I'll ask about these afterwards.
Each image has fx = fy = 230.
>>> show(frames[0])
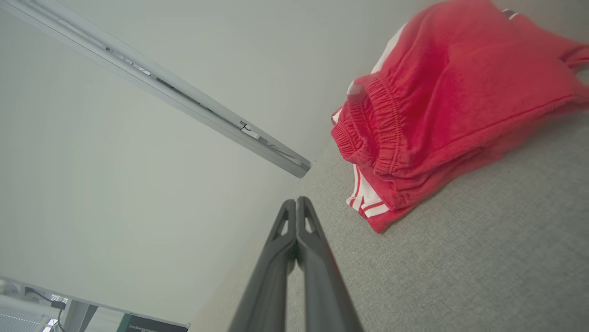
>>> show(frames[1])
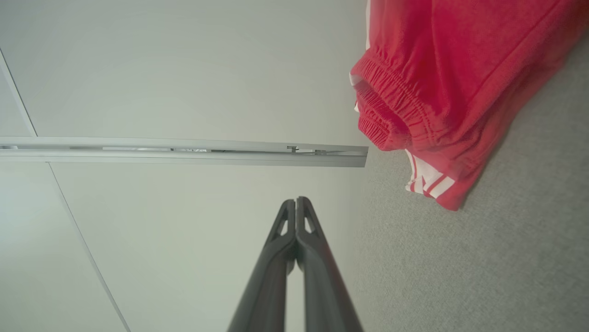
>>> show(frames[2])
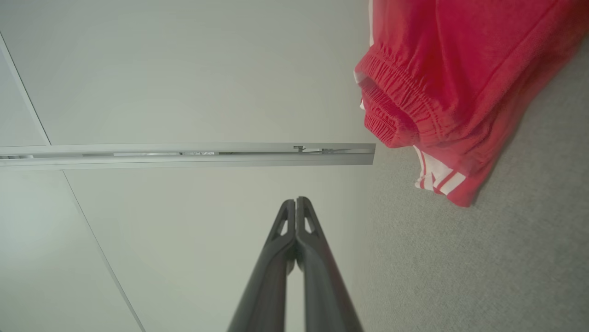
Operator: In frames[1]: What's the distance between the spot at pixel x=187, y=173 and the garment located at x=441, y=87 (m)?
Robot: roughly 0.722 m
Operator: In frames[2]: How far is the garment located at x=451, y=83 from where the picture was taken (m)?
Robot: I'd say 0.164 m.
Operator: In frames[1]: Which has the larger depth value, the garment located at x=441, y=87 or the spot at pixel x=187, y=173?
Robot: The spot at pixel x=187, y=173 is deeper.
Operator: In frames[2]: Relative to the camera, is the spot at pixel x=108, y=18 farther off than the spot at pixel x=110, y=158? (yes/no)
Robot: no
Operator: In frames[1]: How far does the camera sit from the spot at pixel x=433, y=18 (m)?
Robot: Its depth is about 0.167 m.
